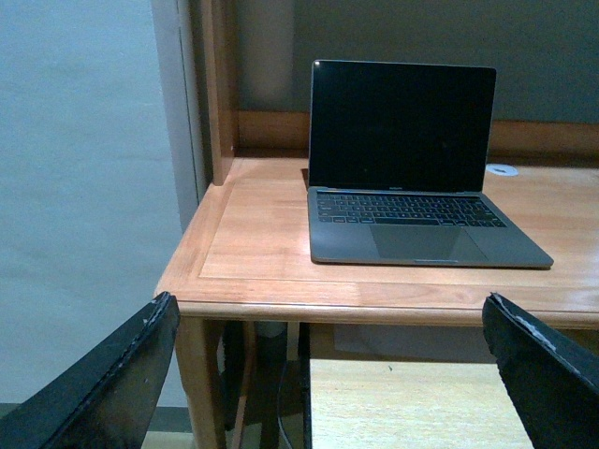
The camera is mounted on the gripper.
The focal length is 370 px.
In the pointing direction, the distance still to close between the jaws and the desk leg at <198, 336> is 23.1 cm.
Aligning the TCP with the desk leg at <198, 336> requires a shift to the left.
